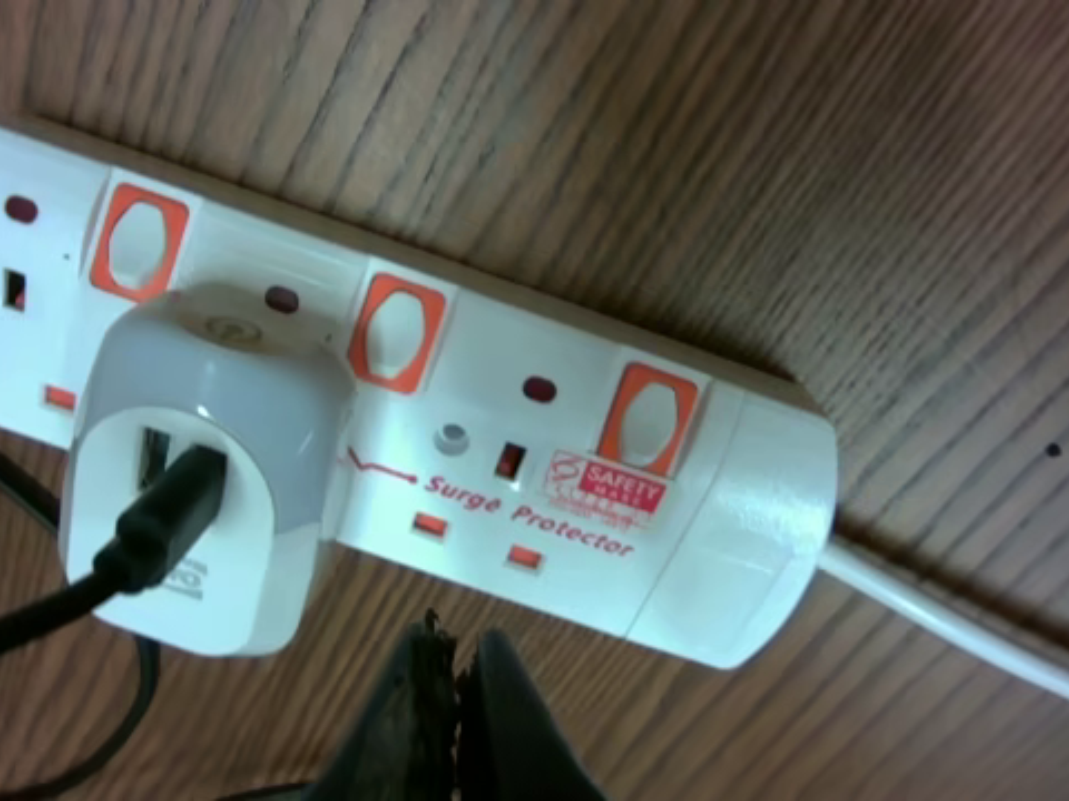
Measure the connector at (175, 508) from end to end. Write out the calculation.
Actual size ~ 2.5 cm
Edge pixels: (117, 575), (221, 457)
Size in the image = sqrt((221 - 117)**2 + (575 - 457)**2) = 157 px
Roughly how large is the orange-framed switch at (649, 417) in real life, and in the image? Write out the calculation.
Actual size ~ 2.0 cm
Edge pixels: (633, 466), (665, 371)
Size in the image = sqrt((665 - 633)**2 + (466 - 371)**2) = 100 px
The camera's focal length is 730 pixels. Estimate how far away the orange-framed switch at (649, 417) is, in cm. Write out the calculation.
Distance from the camera = focal length * actual size / size in the image = 730 * 2.0 / 100 = 14.6 cm
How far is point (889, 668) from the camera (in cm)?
19.5
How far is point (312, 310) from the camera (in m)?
0.14
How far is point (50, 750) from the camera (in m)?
0.24
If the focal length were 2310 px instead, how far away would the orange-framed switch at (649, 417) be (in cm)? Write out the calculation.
Distance from the camera = focal length * actual size / size in the image = 2310 * 2.0 / 100 = 46.2 cm
